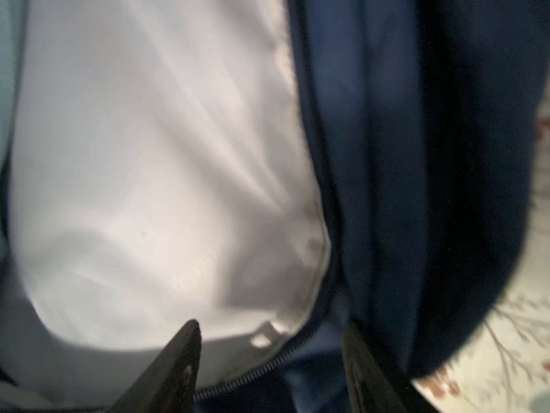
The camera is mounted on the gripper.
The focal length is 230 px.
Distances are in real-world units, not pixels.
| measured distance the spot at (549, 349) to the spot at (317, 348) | 11 cm. |
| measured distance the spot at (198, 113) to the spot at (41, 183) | 9 cm. |
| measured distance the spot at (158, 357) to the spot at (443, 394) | 15 cm. |
